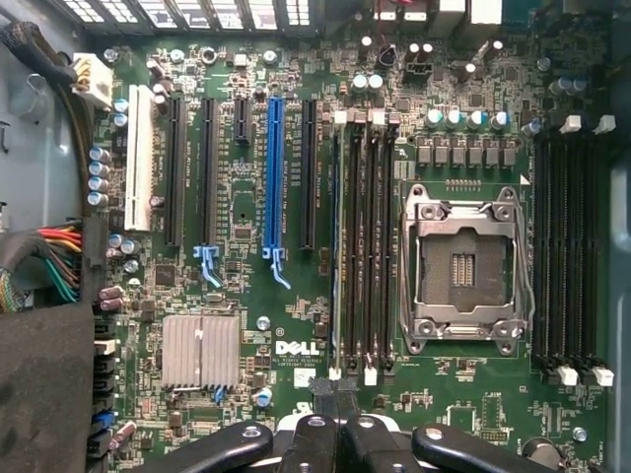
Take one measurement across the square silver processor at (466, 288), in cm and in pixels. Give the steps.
True size ~ 8.3 cm
Edges: (465, 339), (468, 201)
Size in the image = sqrt((468 - 465)**2 + (339 - 201)**2) = 138 px
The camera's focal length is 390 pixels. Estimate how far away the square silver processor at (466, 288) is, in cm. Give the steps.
Distance from the camera = focal length * true size / size in the image = 390 * 8.3 / 138 = 23.5 cm
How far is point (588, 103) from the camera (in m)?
0.240
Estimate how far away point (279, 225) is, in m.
0.234
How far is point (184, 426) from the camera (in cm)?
23.7
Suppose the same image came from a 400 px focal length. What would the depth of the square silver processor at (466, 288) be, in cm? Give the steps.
Distance from the camera = focal length * true size / size in the image = 400 * 8.3 / 138 = 24.1 cm
